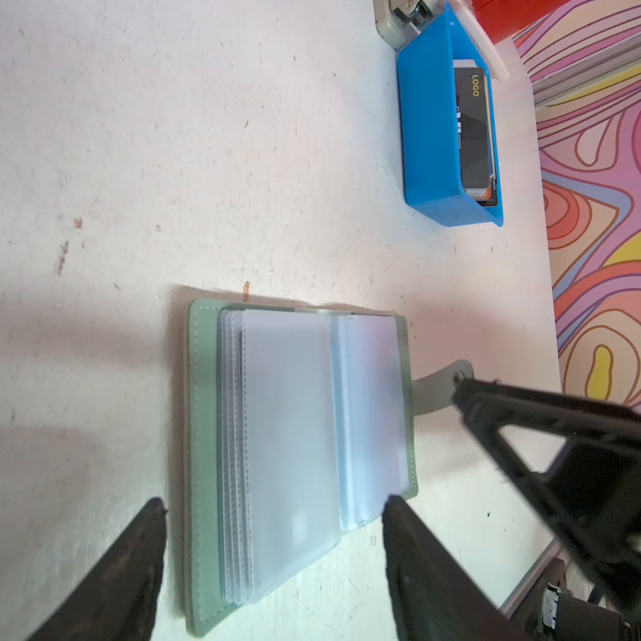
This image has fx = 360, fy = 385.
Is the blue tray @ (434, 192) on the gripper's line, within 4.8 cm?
No.

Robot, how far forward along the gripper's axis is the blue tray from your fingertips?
18.9 cm in the pointing direction.

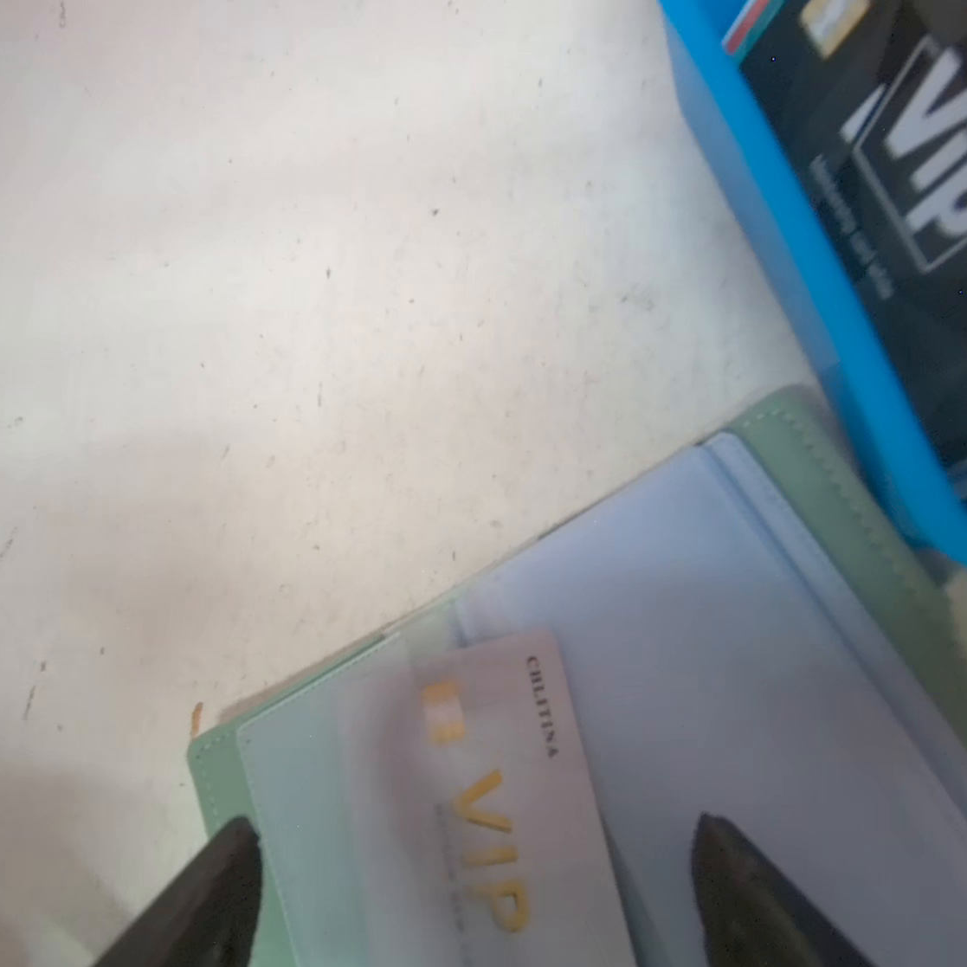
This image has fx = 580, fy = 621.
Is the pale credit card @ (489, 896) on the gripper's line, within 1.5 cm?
No.

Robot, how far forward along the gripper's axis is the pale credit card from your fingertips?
0.8 cm in the pointing direction.

